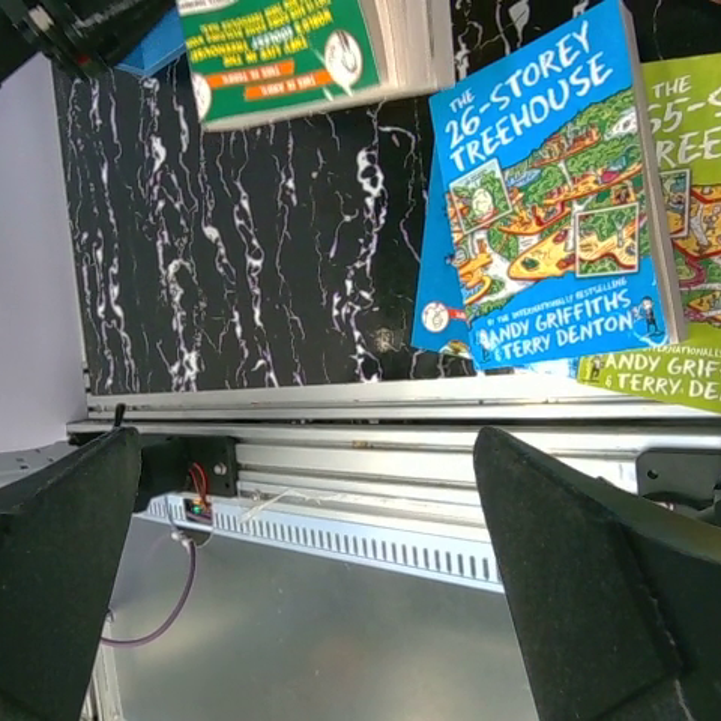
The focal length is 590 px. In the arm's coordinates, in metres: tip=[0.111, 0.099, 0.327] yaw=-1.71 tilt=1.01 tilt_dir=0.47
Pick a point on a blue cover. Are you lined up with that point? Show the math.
Blue cover: at (538, 141)
Where the gripper would land if lowered straight down: (627, 359)
Error right in the picture ≈ -0.049 m
Error up in the picture ≈ 0.135 m
Picture right, in the arm's axes = (cos(yaw), sin(yaw)) = (cos(-1.71), sin(-1.71)) = (-0.139, -0.990)
Picture up, in the arm's axes = (-sin(yaw), cos(yaw)) = (0.990, -0.139)
Move = error right · picture right + error up · picture up = -0.049 · (-0.139, -0.990) + 0.135 · (0.990, -0.139) = (0.140, 0.030) m
Goal = tip + move = (0.111, 0.099) + (0.140, 0.030) = (0.251, 0.129) m
Length of the move = √(0.140² + 0.030²) = 0.143 m
Lined up (within 0.02 m)? 0.143 ≥ 0.02, so no
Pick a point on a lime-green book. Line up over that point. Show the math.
Lime-green book: at (718, 105)
Where the gripper would land if lowered straight down: (627, 359)
Error right in the picture ≈ 0.042 m
Error up in the picture ≈ 0.143 m
Picture right, in the arm's axes = (cos(yaw), sin(yaw)) = (cos(-1.71), sin(-1.71)) = (-0.139, -0.990)
Picture up, in the arm's axes = (-sin(yaw), cos(yaw)) = (0.990, -0.139)
Move = error right · picture right + error up · picture up = 0.042 · (-0.139, -0.990) + 0.143 · (0.990, -0.139) = (0.136, -0.061) m
Goal = tip + move = (0.111, 0.099) + (0.136, -0.061) = (0.247, 0.038) m
Length of the move = √(0.136² + (-0.061)²) = 0.149 m
Lined up already (within 0.02 m)? 0.149 ≥ 0.02, so no
